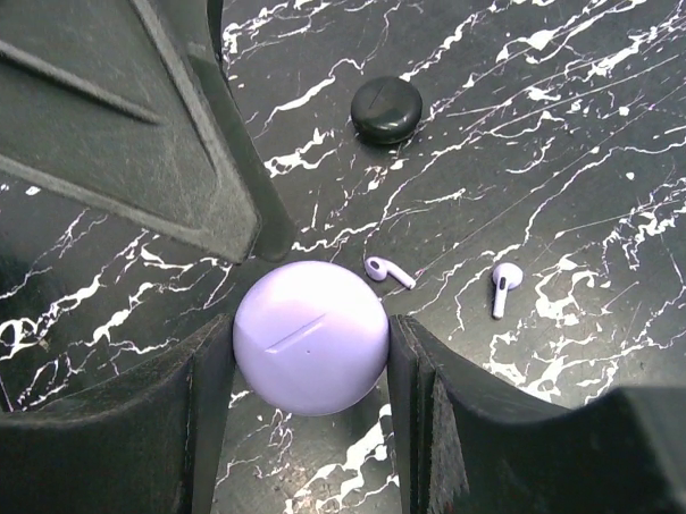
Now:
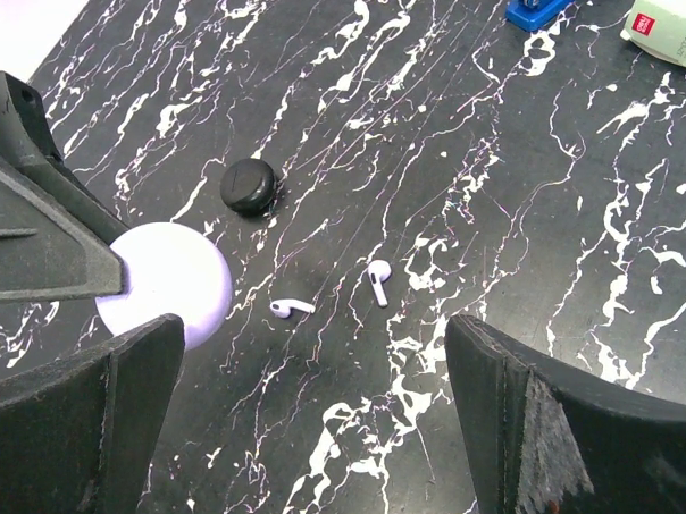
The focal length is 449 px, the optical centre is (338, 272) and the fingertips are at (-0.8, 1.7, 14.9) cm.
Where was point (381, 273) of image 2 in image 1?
[511, 281]
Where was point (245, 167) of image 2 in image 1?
[395, 88]
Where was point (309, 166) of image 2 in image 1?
[464, 119]
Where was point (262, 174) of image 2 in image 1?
[411, 104]
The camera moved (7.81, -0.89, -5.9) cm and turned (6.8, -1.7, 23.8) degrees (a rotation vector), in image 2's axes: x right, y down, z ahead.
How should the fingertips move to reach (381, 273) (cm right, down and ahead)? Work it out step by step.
Match in image 1: (511, 281)
Lens distortion: small
With the camera's turn undone = (511, 281) rotated by (-6.8, 1.7, -23.8) degrees = (526, 259)
Shift in x = 526 − 381 = 145 px
Pixels from centre = 526 − 338 = 188 px
Depth = (focal length × move right − pixels from centre × move ahead) ÷ shift = (449 × 7.81 − 188 × (-5.9)) ÷ 145 = (3506.69 − (-1109.2)) ÷ 145 = 4615.89 ÷ 145 = 31.8 cm
Right of the camera = (x − centre x) × depth ÷ focal length = (381 − 338) × 31.8 ÷ 449 = 3.0 cm
Down from the camera = (y − centre y) × depth ÷ focal length = (273 − 272) × 31.8 ÷ 449 = 0.1 cm
From the fingertips = (right, down, depth) − fingertips = (3.0, 0.1, 31.8) − (-0.8, 1.7, 14.9) = (3.8, -1.6, 16.9) cm
Between the fingers? no
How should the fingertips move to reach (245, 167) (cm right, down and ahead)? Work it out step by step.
Match in image 1: (395, 88)
Lens distortion: small
With the camera's turn undone = (395, 88) rotated by (-6.8, 1.7, -23.8) degrees = (340, 136)
Shift in x = 340 − 245 = 95 px
Pixels from centre = 340 − 338 = 2 px
Depth = (focal length × move right − pixels from centre × move ahead) ÷ shift = (449 × 7.81 − 2 × (-5.9)) ÷ 95 = (3506.69 − (-11.8)) ÷ 95 = 3518.49 ÷ 95 = 37.0 cm
Right of the camera = (x − centre x) × depth ÷ focal length = (245 − 338) × 37.0 ÷ 449 = -7.7 cm
Down from the camera = (y − centre y) × depth ÷ focal length = (167 − 272) × 37.0 ÷ 449 = -8.7 cm
From the fingertips = (right, down, depth) − fingertips = (-7.7, -8.7, 37.0) − (-0.8, 1.7, 14.9) = (-6.9, -10.4, 22.1) cm
Between the fingers? no
